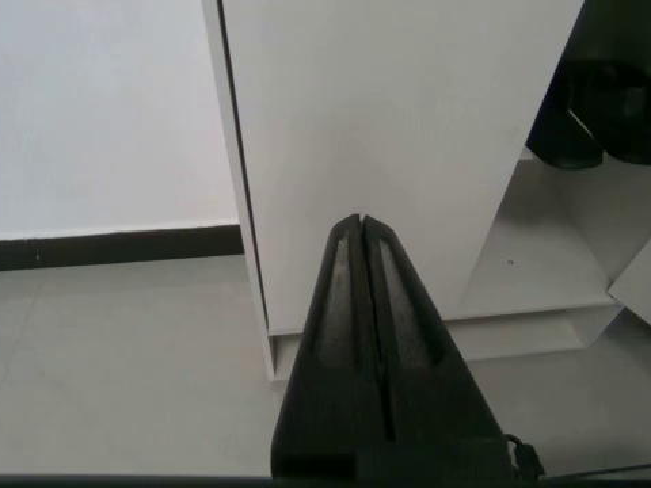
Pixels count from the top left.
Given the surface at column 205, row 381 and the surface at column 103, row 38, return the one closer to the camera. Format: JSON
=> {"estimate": "surface at column 103, row 38"}
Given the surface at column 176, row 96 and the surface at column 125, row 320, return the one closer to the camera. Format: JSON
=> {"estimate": "surface at column 176, row 96"}
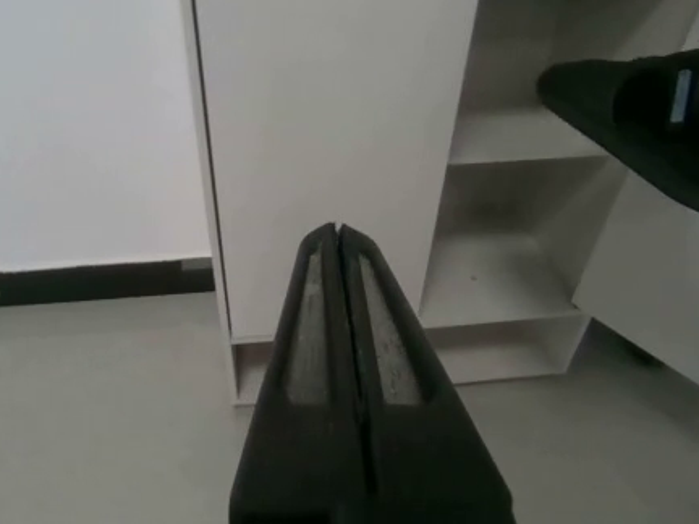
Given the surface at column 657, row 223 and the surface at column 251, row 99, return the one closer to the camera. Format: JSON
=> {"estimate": "surface at column 251, row 99"}
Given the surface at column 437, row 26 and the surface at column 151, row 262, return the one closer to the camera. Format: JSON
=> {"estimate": "surface at column 437, row 26"}
